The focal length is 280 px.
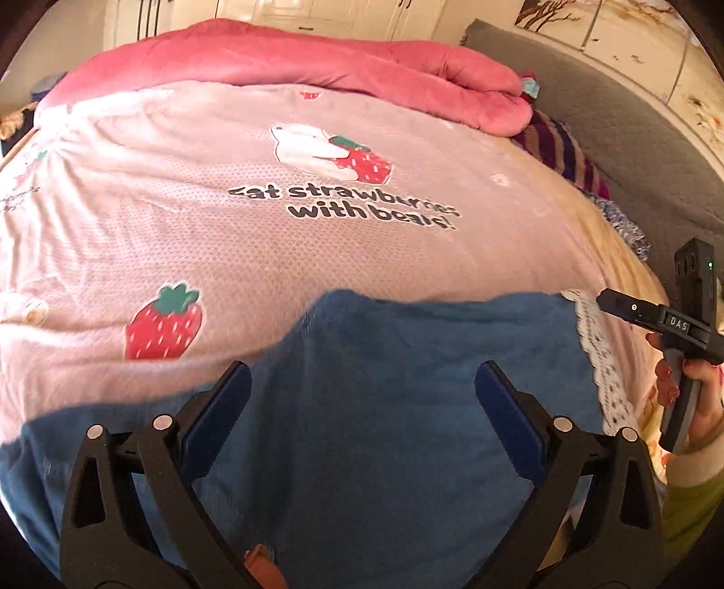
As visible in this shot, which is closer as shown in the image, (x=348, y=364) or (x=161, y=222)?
(x=348, y=364)

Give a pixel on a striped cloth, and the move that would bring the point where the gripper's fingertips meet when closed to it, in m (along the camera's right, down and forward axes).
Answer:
[561,150], offset (0.719, -0.533, 0.585)

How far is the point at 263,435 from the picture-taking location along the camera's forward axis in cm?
11.5

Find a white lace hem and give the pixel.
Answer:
(602, 363)

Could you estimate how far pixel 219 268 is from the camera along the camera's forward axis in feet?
0.615

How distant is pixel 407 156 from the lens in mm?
365

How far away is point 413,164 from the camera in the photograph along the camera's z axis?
0.357 m

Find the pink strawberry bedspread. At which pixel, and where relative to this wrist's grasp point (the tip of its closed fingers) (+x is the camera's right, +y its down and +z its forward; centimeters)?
(317,245), offset (-3.5, -7.0, 9.2)

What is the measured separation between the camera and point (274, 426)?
0.120 meters

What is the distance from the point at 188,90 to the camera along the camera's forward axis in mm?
351

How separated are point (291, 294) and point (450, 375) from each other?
0.388 ft

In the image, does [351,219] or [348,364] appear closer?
[348,364]

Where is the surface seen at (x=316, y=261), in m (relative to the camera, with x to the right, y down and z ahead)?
(-0.035, -0.022, 0.212)

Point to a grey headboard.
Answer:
[625,118]

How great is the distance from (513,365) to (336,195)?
0.219 meters

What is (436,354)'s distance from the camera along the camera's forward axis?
0.161 metres

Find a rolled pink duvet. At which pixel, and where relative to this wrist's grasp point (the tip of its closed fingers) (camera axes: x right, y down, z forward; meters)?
[281,64], offset (-0.164, -0.496, 0.286)

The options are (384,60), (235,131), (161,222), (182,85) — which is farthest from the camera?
(384,60)

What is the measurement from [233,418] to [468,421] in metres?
0.121

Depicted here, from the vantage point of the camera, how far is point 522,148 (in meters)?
0.762

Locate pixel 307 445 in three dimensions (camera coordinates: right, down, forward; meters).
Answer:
(-0.026, 0.075, 0.118)
